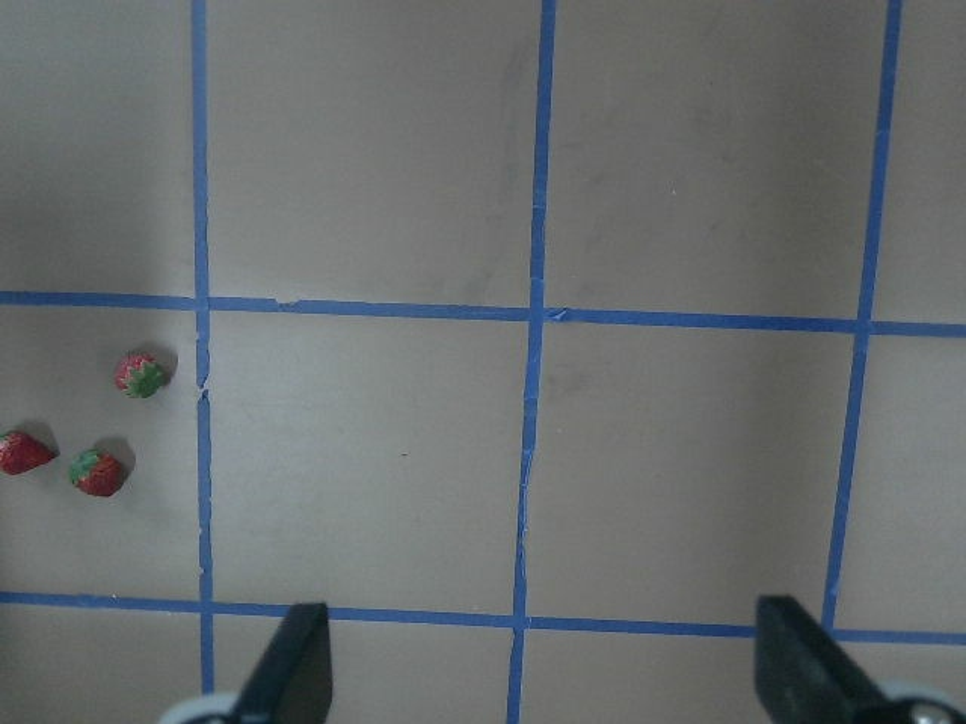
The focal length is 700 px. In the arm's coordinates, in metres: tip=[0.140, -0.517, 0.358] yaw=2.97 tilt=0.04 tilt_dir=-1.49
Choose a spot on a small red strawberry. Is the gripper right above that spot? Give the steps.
Small red strawberry: pixel (95, 471)
Going straight down, the gripper lands at: (511, 409)
Error right in the image ≈ -0.299 m
Error up in the image ≈ -0.036 m
Image right, in the arm's axes = (cos(yaw), sin(yaw)) = (cos(2.97), sin(2.97)) = (-0.985, 0.171)
Image up, in the arm's axes = (-sin(yaw), cos(yaw)) = (-0.171, -0.985)
Move = error right · image right + error up · image up = -0.299 · (-0.985, 0.171) + (-0.036) · (-0.171, -0.985) = (0.301, -0.016) m
New position = tip + move = (0.140, -0.517) + (0.301, -0.016) = (0.441, -0.533) m
Length of the move = √(0.301² + (-0.016)²) = 0.301 m
Lined up (within 0.02 m)? 0.301 ≥ 0.02, so no
